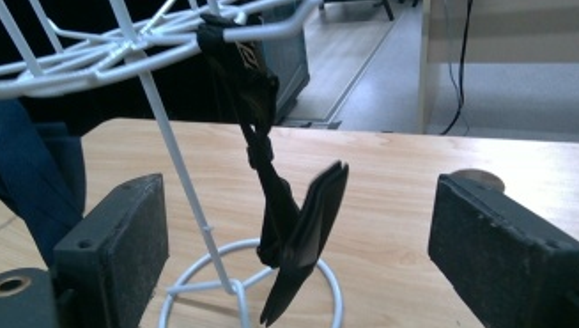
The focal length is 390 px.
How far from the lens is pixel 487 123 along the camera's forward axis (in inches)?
63.61

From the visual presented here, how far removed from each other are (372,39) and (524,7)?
153.4 cm

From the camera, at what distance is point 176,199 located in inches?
16.10

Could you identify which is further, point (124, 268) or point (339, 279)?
point (339, 279)

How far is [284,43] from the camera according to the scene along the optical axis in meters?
1.779

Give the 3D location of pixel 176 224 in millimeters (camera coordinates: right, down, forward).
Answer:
(-113, 60, 375)

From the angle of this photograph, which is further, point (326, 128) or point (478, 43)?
point (326, 128)

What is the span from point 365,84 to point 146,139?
172.6 cm

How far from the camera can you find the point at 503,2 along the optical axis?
1.209m

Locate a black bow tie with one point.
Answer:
(296, 227)

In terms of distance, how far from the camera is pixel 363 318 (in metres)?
0.263

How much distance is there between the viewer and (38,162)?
131 millimetres

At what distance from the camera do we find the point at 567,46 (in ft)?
4.015

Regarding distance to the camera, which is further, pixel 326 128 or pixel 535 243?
pixel 326 128

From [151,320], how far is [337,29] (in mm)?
3011

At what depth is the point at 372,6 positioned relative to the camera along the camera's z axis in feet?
11.138

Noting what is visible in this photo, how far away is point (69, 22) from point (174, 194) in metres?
1.044

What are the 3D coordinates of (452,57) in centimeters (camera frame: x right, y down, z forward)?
(55.4, -36.2, 135.8)
